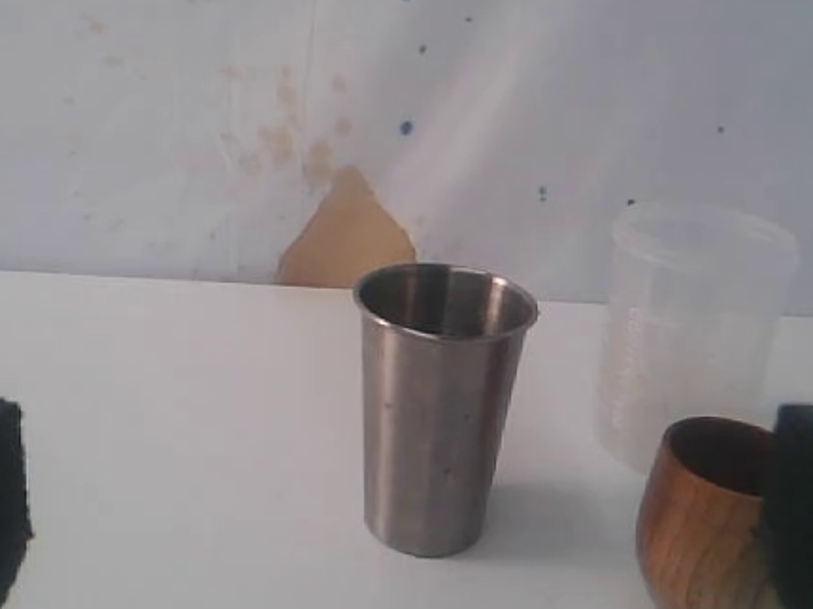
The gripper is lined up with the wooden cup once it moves 13.4 cm right and 19.0 cm down.
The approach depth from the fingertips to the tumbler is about 25.4 cm.
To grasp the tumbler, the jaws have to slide right.
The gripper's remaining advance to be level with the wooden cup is 21.6 cm.
